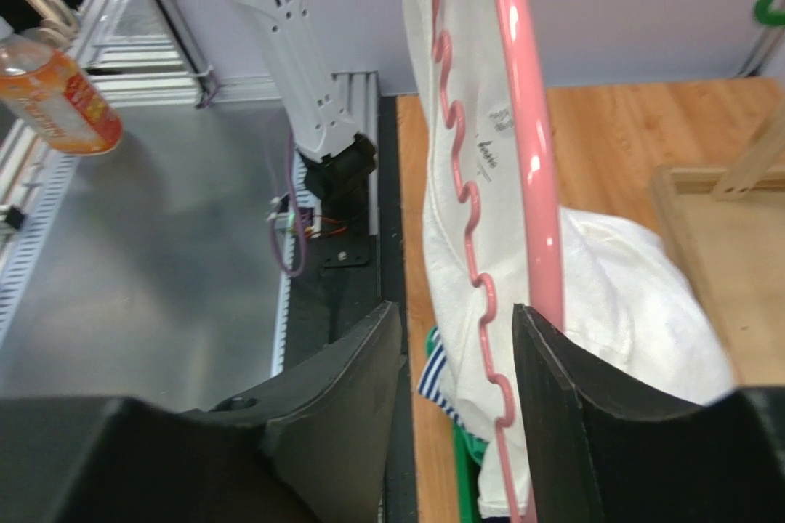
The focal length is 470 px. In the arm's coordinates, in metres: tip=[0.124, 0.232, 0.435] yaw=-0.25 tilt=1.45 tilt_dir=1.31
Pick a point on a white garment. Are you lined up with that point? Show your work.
White garment: at (637, 324)
Spot straight below the gripper: (440, 484)
Offset right in the image ≈ 0.162 m
Offset up in the image ≈ 0.099 m
Image right, in the arm's axes = (cos(yaw), sin(yaw)) = (cos(-0.25), sin(-0.25)) = (0.969, -0.247)
Image up, in the arm's axes = (-sin(yaw), cos(yaw)) = (0.247, 0.969)
Move = offset right × image right + offset up × image up = 0.162 × (0.969, -0.247) + 0.099 × (0.247, 0.969) = (0.181, 0.056) m
New position = tip + move = (0.124, 0.232) + (0.181, 0.056) = (0.305, 0.288) m
Length of the move = √(0.181² + 0.056²) = 0.189 m
Lined up (within 0.02 m)? 0.189 ≥ 0.02, so no
